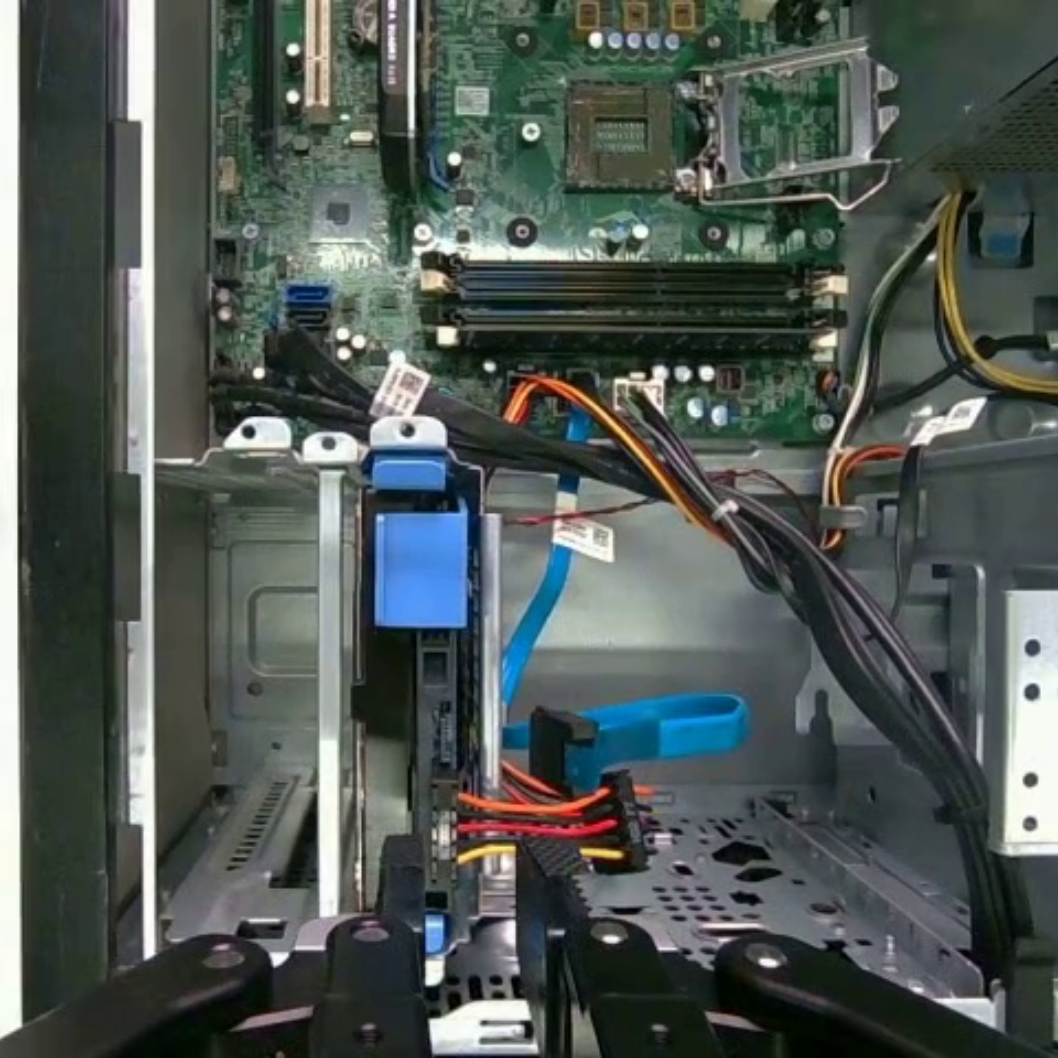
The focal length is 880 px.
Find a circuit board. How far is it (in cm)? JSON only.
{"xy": [523, 87], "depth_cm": 34.1}
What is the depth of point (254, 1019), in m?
0.103
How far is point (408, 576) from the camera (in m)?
0.201
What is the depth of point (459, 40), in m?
0.342
